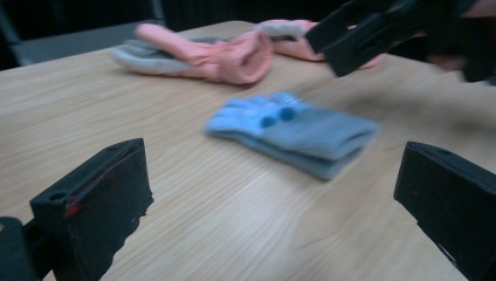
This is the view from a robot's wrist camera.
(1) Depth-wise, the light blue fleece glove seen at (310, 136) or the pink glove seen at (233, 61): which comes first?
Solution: the light blue fleece glove
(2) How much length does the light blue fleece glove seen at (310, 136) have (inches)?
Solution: 5.0 in
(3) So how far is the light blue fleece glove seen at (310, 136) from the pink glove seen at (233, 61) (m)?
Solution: 0.138 m
